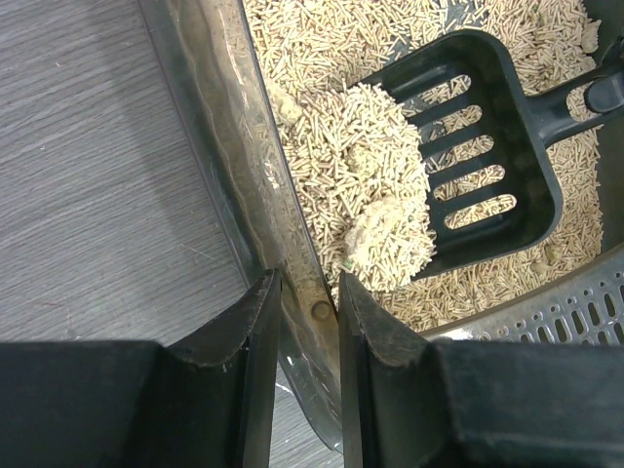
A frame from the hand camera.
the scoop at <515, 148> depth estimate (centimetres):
16.6
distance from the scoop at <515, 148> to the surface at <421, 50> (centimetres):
6.2
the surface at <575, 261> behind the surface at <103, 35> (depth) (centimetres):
5.9
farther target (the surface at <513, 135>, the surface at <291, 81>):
surface at <291, 81>
